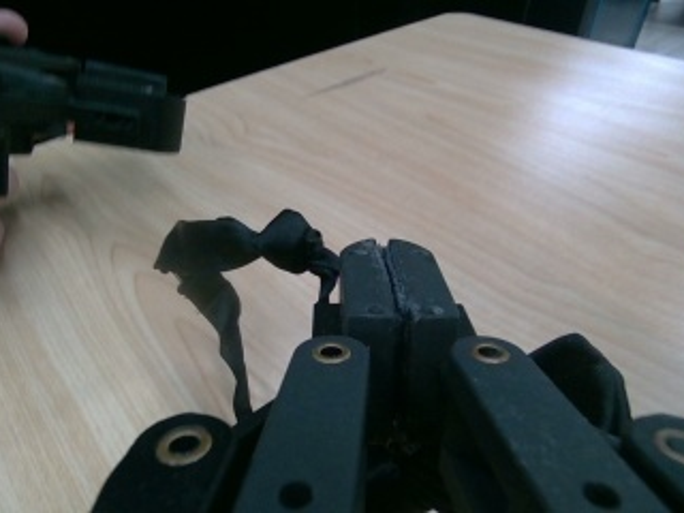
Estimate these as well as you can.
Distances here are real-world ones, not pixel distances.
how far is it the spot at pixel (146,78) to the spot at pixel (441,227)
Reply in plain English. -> I get 17.6 centimeters.
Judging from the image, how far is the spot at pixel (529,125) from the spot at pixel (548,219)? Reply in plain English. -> Straight line: 10.8 centimeters.
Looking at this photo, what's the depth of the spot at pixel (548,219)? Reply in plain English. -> Depth: 23.7 centimeters.
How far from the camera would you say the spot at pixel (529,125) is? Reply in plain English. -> The spot at pixel (529,125) sits about 31.6 centimeters away.
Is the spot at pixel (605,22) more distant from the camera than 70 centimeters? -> Yes
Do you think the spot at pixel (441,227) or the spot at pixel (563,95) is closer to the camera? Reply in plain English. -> The spot at pixel (441,227) is nearer.
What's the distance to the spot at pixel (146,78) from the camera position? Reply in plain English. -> It's roughly 25.0 centimeters from the lens.
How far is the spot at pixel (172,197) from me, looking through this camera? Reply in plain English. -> It's about 26.3 centimeters away.
